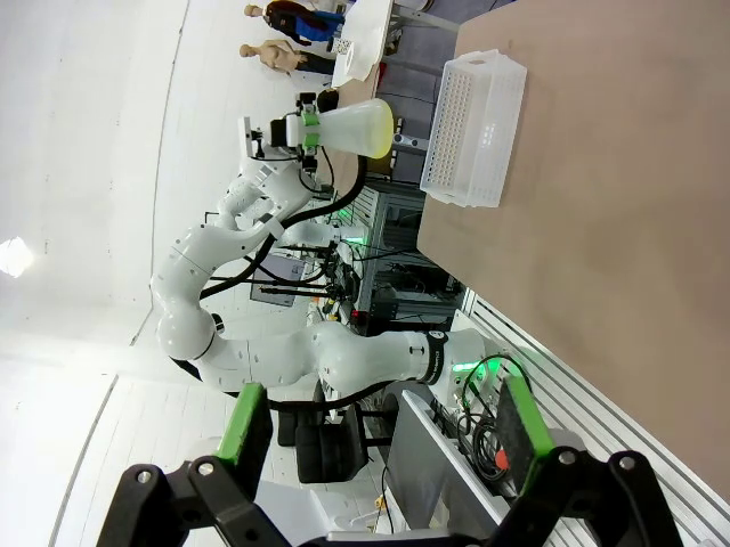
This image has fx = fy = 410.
The distance from the camera to point 395,407 is 3.19 m.
Looking through the camera, point 485,298 is about 0.73 m away.
The camera sees point 434,509 at a depth of 0.95 m.
Out of point 154,433 and point 599,409, the one further from the camera is point 154,433.
Point 434,509 and point 599,409 sit about 0.57 m from each other.
The estimated depth of point 217,161 from the camera is 4.37 m.
